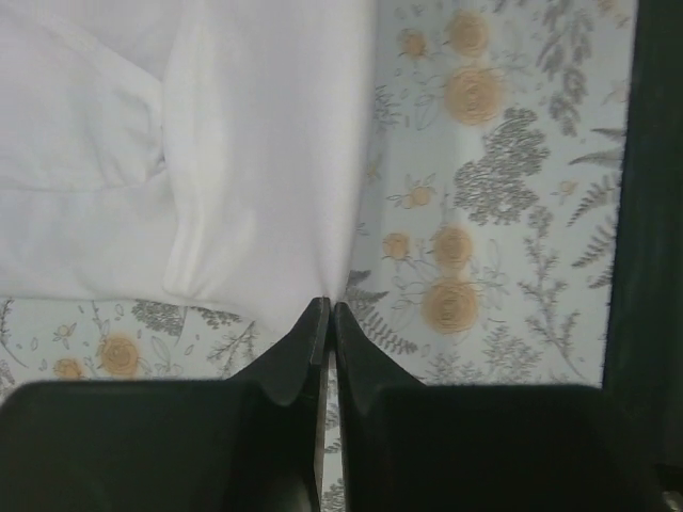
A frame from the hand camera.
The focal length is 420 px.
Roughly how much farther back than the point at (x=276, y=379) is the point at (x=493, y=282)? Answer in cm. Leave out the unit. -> 21.6
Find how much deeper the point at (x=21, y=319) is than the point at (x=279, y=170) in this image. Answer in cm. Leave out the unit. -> 4.0
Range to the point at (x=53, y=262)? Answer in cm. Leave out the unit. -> 28.6
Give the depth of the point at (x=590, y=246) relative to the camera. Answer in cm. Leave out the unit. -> 29.3
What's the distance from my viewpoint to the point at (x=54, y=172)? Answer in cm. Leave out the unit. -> 28.3
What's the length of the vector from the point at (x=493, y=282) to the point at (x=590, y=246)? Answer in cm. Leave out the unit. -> 7.3
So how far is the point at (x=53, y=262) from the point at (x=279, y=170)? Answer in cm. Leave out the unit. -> 17.2
